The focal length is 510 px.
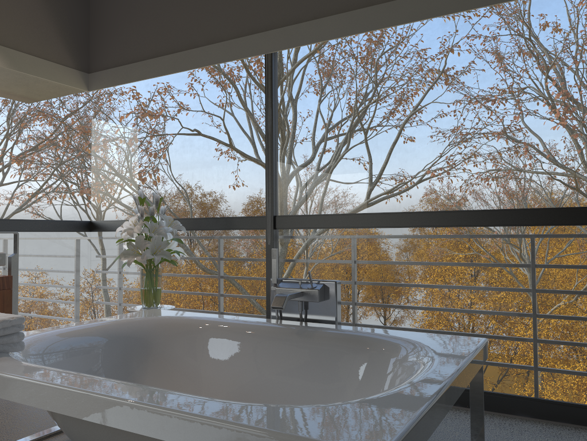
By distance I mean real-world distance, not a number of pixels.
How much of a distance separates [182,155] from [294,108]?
10.6 metres

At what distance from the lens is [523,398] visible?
8.69 feet

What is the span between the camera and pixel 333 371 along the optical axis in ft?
7.51

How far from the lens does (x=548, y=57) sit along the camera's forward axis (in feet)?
47.4

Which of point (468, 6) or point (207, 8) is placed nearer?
point (468, 6)

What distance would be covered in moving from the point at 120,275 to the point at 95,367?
6.48m

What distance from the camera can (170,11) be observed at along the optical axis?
12.8ft

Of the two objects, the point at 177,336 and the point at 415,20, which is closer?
the point at 177,336

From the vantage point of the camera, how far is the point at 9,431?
2.50 meters

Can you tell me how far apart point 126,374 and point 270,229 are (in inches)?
50.9

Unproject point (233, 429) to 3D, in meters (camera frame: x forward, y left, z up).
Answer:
(1.22, 0.15, -0.51)

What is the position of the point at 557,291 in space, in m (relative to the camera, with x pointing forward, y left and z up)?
(5.49, -2.85, -0.83)

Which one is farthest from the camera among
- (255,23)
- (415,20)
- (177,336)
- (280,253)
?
(280,253)

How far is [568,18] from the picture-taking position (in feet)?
49.2

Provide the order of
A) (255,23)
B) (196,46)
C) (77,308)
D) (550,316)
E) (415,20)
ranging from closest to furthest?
1. (415,20)
2. (255,23)
3. (196,46)
4. (550,316)
5. (77,308)

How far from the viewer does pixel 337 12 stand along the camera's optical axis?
321 cm

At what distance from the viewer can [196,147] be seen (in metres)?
5.95

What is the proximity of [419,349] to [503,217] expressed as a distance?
1071 millimetres

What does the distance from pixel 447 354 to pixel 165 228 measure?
2.03m

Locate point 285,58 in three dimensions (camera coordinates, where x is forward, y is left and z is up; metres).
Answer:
(5.64, 0.09, 1.74)

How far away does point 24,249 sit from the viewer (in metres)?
5.91

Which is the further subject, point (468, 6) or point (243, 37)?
point (243, 37)

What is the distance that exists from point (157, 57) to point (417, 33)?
2.59 m
